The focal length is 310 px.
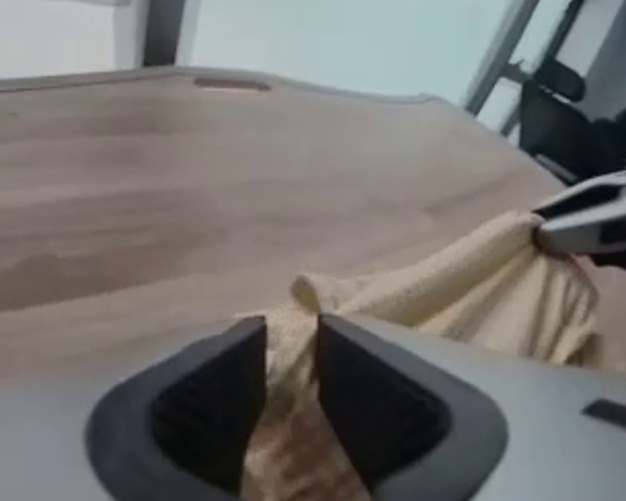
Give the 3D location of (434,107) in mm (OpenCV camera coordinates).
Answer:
(310, -341, 687)

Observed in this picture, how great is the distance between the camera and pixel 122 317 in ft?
0.502

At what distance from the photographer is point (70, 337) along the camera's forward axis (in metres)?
0.134

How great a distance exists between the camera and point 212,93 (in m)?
0.346

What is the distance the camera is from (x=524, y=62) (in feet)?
5.110

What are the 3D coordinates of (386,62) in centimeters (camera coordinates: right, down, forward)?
(29.6, -69.7, 101.1)

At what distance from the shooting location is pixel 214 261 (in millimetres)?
199

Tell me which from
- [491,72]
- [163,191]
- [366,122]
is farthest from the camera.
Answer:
[491,72]

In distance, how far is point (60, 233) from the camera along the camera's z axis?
6.38 inches

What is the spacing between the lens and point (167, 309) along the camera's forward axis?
167 mm

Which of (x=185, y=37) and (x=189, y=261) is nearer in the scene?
(x=189, y=261)

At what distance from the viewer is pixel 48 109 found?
0.215m

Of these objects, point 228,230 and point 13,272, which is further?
point 228,230

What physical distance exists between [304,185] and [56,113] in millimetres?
254

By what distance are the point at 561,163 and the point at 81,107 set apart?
181.8cm

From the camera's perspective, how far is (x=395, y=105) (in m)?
0.574

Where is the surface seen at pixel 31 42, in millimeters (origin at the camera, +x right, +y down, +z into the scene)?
(-576, -385, 382)

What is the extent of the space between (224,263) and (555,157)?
1.702 m

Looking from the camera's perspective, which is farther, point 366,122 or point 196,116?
point 366,122

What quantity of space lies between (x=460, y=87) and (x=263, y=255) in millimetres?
1714

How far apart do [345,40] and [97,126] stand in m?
0.884

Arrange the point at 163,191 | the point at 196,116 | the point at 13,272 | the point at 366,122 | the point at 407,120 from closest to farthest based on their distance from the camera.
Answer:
the point at 13,272
the point at 163,191
the point at 196,116
the point at 366,122
the point at 407,120

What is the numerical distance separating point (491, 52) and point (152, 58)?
66.97 inches
